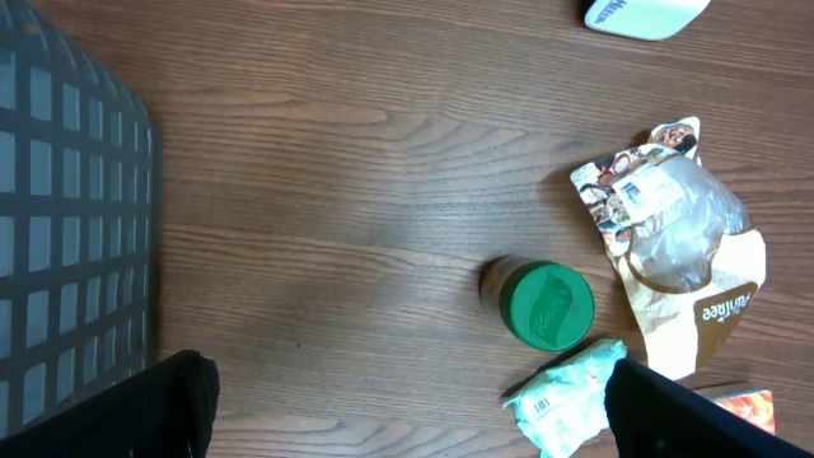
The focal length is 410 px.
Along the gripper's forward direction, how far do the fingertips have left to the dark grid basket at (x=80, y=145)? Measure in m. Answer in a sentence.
The dark grid basket at (x=80, y=145) is 0.148 meters ahead.
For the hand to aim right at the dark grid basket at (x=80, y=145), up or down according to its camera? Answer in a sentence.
Head up to aim at the dark grid basket at (x=80, y=145).
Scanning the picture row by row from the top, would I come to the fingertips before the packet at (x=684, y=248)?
No.
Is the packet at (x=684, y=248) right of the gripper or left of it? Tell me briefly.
Right, no doubt.
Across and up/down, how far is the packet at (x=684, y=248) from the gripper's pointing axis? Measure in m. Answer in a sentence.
To center the packet at (x=684, y=248) on the tool axis, the gripper moves 0.242 meters right and 0.100 meters down.
